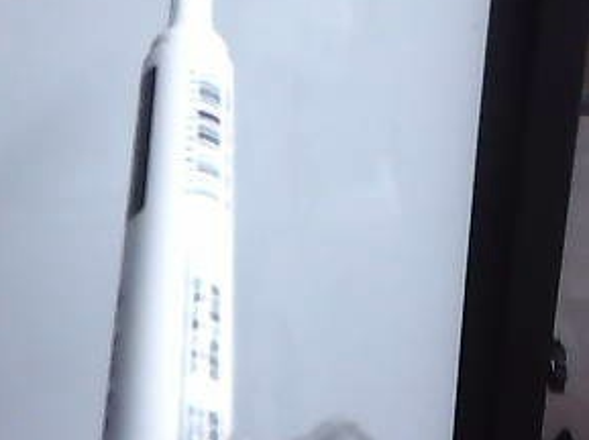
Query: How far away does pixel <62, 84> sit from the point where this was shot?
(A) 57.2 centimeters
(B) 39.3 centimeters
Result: (B)
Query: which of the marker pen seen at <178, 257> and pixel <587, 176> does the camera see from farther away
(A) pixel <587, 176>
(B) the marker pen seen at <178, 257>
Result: (A)
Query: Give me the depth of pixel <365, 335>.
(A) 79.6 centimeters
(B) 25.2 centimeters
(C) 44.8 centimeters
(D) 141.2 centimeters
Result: (C)
